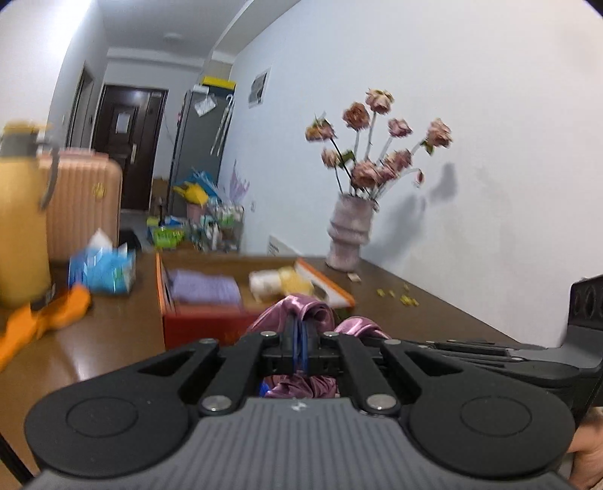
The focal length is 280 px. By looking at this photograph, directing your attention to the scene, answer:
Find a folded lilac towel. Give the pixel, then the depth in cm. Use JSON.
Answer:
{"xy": [205, 288], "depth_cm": 51.2}

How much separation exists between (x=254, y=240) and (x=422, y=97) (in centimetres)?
156.2

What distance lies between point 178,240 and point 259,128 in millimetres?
1415

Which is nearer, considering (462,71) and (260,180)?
(462,71)

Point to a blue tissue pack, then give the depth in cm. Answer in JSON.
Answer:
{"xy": [104, 270], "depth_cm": 43.5}

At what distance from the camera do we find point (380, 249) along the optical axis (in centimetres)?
105.5

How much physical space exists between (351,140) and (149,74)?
427.3 centimetres

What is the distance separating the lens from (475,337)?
57.6 cm

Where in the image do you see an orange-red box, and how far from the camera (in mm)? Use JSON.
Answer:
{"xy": [200, 324], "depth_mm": 357}

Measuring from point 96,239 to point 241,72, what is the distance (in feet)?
10.162

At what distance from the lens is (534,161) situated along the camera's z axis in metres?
0.535

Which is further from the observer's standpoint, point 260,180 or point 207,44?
point 207,44

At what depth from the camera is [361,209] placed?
0.837 m

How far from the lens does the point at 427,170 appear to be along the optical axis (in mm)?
863

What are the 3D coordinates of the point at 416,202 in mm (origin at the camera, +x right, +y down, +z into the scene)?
(402, -171, 908)

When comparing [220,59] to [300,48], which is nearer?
[300,48]

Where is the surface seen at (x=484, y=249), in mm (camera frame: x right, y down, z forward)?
(534, -6, 690)

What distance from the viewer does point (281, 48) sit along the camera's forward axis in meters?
1.897

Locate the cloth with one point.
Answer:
(298,307)

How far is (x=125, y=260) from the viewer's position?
1.542 feet

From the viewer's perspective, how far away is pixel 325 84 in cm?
138.5
